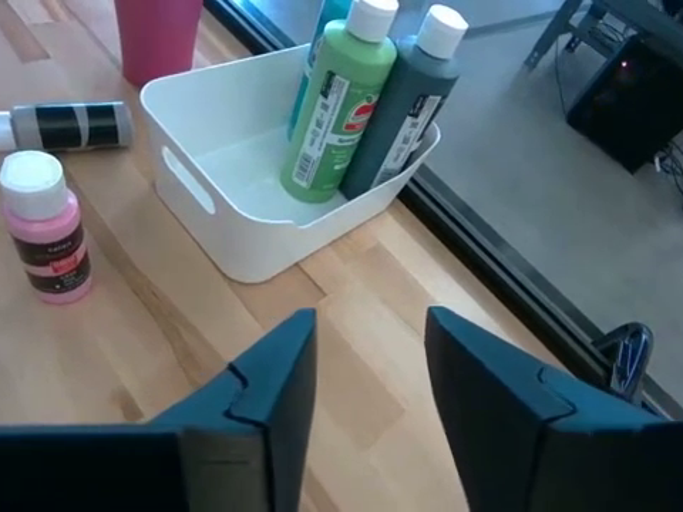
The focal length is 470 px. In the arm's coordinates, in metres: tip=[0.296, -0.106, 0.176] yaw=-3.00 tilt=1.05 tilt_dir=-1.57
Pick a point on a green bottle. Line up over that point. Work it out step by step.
Green bottle: at (343, 94)
Where the gripper would land: (271, 495)
Offset right in the image ~ 0.013 m
Offset up in the image ~ 0.216 m
Image right, in the arm's axes = (cos(yaw), sin(yaw)) = (cos(-3.00), sin(-3.00)) = (-0.990, -0.141)
Image up, in the arm's axes = (-sin(yaw), cos(yaw)) = (0.141, -0.990)
Move = offset right * image right + offset up * image up = 0.013 * (-0.990, -0.141) + 0.216 * (0.141, -0.990) = (0.018, -0.216) m
New position = tip + move = (0.296, -0.106) + (0.018, -0.216) = (0.314, -0.322) m
Distance to move = sqrt(0.018**2 + (-0.216)**2) = 0.217 m
Lined up already (within 0.02 m)? 0.217 >= 0.02, so no
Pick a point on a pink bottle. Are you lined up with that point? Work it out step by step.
Pink bottle: at (46, 229)
Where the gripper would land: (271, 495)
Offset right in the image ~ -0.132 m
Offset up in the image ~ 0.097 m
Image right, in the arm's axes = (cos(yaw), sin(yaw)) = (cos(-3.00), sin(-3.00)) = (-0.990, -0.141)
Image up, in the arm's axes = (-sin(yaw), cos(yaw)) = (0.141, -0.990)
Move = offset right * image right + offset up * image up = -0.132 * (-0.990, -0.141) + 0.097 * (0.141, -0.990) = (0.144, -0.077) m
New position = tip + move = (0.296, -0.106) + (0.144, -0.077) = (0.440, -0.183) m
Distance to move = sqrt(0.144**2 + (-0.077)**2) = 0.163 m
Lined up (within 0.02 m)? 0.163 >= 0.02, so no
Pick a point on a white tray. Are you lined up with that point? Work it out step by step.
White tray: at (258, 201)
Where the gripper would land: (271, 495)
Offset right in the image ~ -0.031 m
Offset up in the image ~ 0.209 m
Image right, in the arm's axes = (cos(yaw), sin(yaw)) = (cos(-3.00), sin(-3.00)) = (-0.990, -0.141)
Image up, in the arm's axes = (-sin(yaw), cos(yaw)) = (0.141, -0.990)
Move = offset right * image right + offset up * image up = -0.031 * (-0.990, -0.141) + 0.209 * (0.141, -0.990) = (0.060, -0.203) m
New position = tip + move = (0.296, -0.106) + (0.060, -0.203) = (0.356, -0.309) m
Distance to move = sqrt(0.060**2 + (-0.203)**2) = 0.212 m
Lined up (within 0.02 m)? 0.212 >= 0.02, so no
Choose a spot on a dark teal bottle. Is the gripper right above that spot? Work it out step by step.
Dark teal bottle: at (410, 100)
Where the gripper would land: (271, 495)
Offset right in the image ~ 0.058 m
Offset up in the image ~ 0.223 m
Image right, in the arm's axes = (cos(yaw), sin(yaw)) = (cos(-3.00), sin(-3.00)) = (-0.990, -0.141)
Image up, in the arm's axes = (-sin(yaw), cos(yaw)) = (0.141, -0.990)
Move = offset right * image right + offset up * image up = 0.058 * (-0.990, -0.141) + 0.223 * (0.141, -0.990) = (-0.026, -0.229) m
New position = tip + move = (0.296, -0.106) + (-0.026, -0.229) = (0.270, -0.335) m
Distance to move = sqrt((-0.026)**2 + (-0.229)**2) = 0.230 m
Lined up (within 0.02 m)? 0.230 >= 0.02, so no
